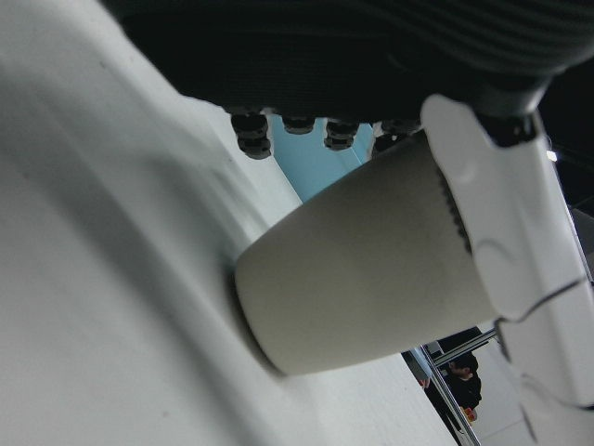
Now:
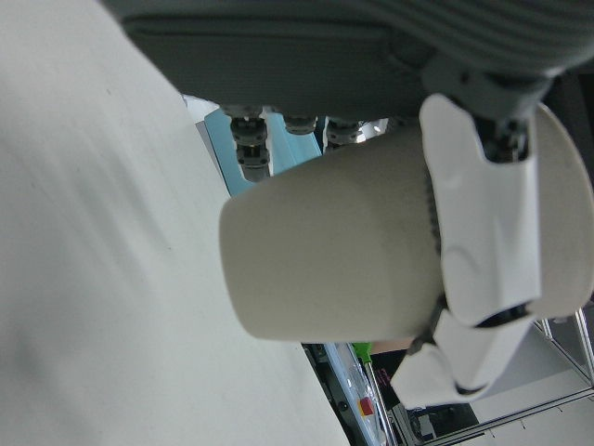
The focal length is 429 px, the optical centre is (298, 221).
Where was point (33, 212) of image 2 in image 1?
[107, 93]
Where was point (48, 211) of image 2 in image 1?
[120, 95]
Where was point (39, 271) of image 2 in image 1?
[137, 158]
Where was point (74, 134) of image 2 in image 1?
[109, 19]
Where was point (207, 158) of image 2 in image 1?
hidden
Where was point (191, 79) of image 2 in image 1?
on the gripper
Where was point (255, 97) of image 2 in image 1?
on the gripper
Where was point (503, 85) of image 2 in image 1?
on the gripper
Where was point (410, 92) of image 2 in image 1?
on the gripper
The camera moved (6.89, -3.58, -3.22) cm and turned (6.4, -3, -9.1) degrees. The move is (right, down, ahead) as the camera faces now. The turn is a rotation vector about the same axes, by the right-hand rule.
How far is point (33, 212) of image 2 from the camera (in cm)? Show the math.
In image 1: (107, 93)
Lens distortion: small
Corrected for the turn = (107, 93) rotated by (-6.4, 3, 9.1) degrees = (156, 120)
Disparity in x = 156 − 33 = 123 px
Pixels from centre = 156 − 298 = -142 px
Depth = (focal length × move right − pixels from centre × move ahead) / disparity = (429 × 6.89 − (-142) × (-3.22)) / 123 = (2955.81 − 457.24) / 123 = 2498.57 / 123 = 20.3 cm
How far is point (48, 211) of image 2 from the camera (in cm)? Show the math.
In image 1: (120, 95)
Lens distortion: small
Corrected for the turn = (120, 95) rotated by (-6.4, 3, 9.1) degrees = (168, 124)
Disparity in x = 168 − 48 = 120 px
Pixels from centre = 168 − 298 = -130 px
Depth = (focal length × move right − pixels from centre × move ahead) / disparity = (429 × 6.89 − (-130) × (-3.22)) / 120 = (2955.81 − 418.6) / 120 = 2537.21 / 120 = 21.1 cm
